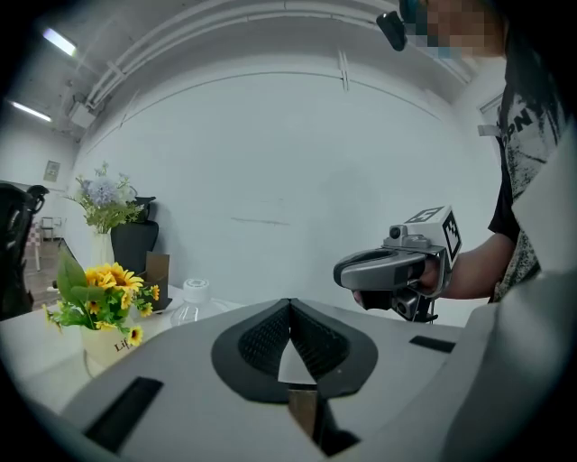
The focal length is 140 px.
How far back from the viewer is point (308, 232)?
61.9 cm

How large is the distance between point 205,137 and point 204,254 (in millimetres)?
698

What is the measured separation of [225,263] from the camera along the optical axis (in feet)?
2.09

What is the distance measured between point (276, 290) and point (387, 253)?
0.56m

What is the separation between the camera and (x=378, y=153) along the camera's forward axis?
609 millimetres

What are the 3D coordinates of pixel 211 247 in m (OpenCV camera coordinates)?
(-0.391, 0.078, 0.643)

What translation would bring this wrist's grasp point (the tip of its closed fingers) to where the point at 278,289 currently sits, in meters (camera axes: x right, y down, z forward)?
(-0.055, 0.219, 0.514)

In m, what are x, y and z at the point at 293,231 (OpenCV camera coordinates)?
(0.026, -0.004, 0.622)

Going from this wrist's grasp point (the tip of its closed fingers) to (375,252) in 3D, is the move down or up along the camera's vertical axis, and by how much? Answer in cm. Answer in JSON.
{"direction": "up", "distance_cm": 2.5}

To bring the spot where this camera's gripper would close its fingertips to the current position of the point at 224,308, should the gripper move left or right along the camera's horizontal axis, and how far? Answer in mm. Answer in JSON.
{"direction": "left", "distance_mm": 218}

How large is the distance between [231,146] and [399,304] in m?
0.89

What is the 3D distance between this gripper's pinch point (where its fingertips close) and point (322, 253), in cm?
52.9

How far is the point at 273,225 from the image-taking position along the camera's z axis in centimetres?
62.6

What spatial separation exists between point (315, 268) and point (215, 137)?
0.91 metres

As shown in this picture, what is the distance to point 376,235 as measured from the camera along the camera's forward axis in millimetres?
607

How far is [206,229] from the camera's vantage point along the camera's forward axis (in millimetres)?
645

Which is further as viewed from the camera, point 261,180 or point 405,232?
point 261,180

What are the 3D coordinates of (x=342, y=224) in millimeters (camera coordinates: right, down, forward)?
(255, -38, 613)

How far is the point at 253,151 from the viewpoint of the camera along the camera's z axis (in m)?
0.64

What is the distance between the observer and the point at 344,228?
24.12 inches

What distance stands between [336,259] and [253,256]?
391 mm

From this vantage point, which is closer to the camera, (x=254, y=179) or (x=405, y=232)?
(x=405, y=232)

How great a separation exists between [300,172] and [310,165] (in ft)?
0.21

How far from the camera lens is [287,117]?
2.070ft
